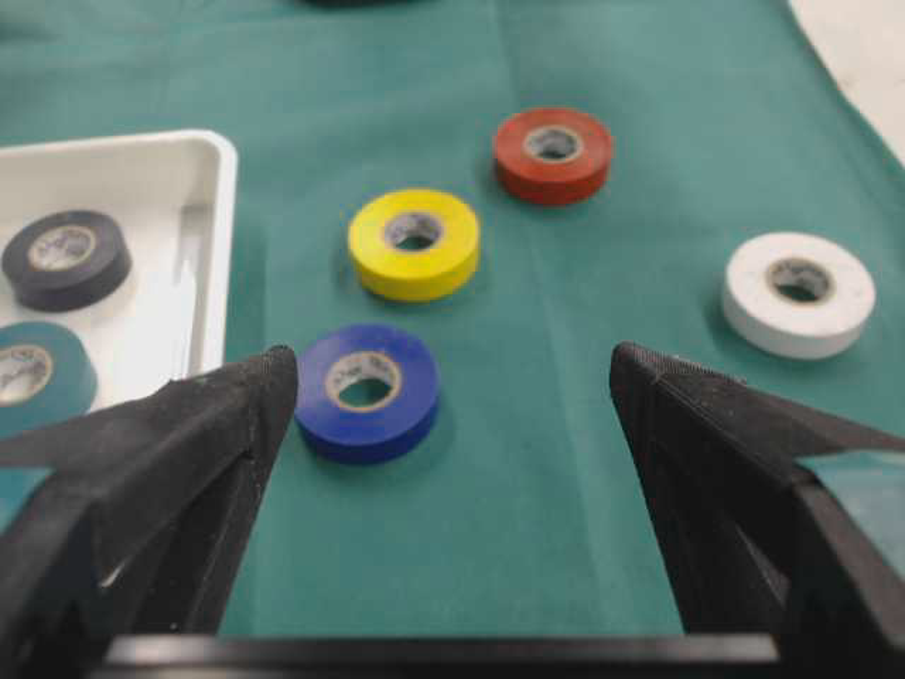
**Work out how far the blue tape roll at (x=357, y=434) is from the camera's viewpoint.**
42.7 cm.

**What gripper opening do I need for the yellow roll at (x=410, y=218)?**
7.3 cm.

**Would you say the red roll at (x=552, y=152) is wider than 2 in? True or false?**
True.

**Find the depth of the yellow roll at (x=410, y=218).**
53.1 cm.

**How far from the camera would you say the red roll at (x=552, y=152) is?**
58.7 cm.

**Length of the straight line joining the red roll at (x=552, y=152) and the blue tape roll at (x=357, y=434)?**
25.7 cm.

